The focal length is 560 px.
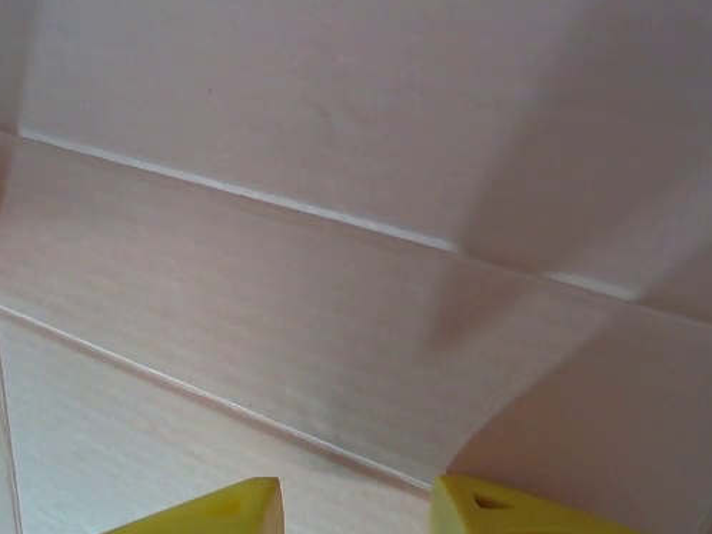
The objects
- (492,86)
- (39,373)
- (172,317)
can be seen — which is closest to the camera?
(492,86)

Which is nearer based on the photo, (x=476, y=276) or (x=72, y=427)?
(x=476, y=276)

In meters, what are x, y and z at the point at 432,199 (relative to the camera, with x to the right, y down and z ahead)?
(0.011, -0.009, 0.079)

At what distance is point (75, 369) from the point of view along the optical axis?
0.403ft

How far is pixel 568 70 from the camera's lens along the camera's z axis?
0.068 metres

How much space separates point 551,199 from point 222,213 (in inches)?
2.06

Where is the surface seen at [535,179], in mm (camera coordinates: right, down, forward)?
(23, -11, 73)

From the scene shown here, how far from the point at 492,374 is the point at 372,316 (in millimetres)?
20

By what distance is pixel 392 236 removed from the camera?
8.3 cm

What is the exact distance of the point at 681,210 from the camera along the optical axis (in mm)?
67

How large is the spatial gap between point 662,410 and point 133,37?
0.321ft

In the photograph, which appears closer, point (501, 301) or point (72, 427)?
point (501, 301)

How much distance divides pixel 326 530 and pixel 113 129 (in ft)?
0.274

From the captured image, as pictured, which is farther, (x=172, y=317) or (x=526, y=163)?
(x=172, y=317)

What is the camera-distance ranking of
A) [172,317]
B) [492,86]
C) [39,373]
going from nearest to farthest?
[492,86] < [172,317] < [39,373]

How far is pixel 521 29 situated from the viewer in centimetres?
6.9

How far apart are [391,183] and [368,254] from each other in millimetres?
11

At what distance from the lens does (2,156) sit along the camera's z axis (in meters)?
0.113

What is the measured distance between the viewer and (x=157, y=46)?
0.300ft

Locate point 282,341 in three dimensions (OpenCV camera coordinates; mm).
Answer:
(-13, 13, 97)

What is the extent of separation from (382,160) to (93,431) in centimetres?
9.5

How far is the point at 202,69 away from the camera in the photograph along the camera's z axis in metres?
0.089

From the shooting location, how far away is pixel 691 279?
0.225ft
